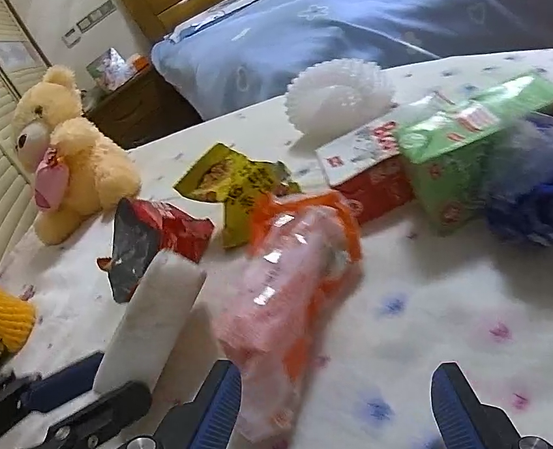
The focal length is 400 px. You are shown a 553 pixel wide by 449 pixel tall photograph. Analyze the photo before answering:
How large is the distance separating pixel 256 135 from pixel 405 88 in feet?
0.44

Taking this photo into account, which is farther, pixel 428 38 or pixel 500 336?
pixel 428 38

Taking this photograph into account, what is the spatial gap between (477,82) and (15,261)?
2.180ft

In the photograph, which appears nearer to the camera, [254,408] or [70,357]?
[254,408]

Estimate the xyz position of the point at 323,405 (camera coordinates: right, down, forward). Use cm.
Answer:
(1.6, 6.6, 13.4)

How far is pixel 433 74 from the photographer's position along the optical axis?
27.8 cm

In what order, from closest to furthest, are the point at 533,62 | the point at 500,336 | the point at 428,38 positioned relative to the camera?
the point at 500,336 < the point at 533,62 < the point at 428,38

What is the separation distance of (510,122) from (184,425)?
5.85 inches

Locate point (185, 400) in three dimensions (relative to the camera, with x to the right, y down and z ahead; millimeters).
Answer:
(-45, 81, 172)

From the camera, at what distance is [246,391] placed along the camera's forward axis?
12.9 centimetres

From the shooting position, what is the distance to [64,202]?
0.43 meters

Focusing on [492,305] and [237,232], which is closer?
[492,305]

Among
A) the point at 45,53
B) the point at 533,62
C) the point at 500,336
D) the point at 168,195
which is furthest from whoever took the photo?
the point at 45,53

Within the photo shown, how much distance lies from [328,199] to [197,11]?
199.4 centimetres

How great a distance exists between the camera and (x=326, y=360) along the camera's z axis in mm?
148

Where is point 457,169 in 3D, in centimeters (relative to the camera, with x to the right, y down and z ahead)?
(7.0, -2.3, 14.5)

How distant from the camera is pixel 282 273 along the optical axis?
0.15 meters

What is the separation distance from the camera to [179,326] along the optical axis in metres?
0.18

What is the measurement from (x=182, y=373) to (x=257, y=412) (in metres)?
0.07

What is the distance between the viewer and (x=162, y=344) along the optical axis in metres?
0.17

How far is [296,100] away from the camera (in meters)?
0.28

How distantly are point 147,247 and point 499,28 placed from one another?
583 millimetres

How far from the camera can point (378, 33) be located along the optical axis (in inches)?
17.95
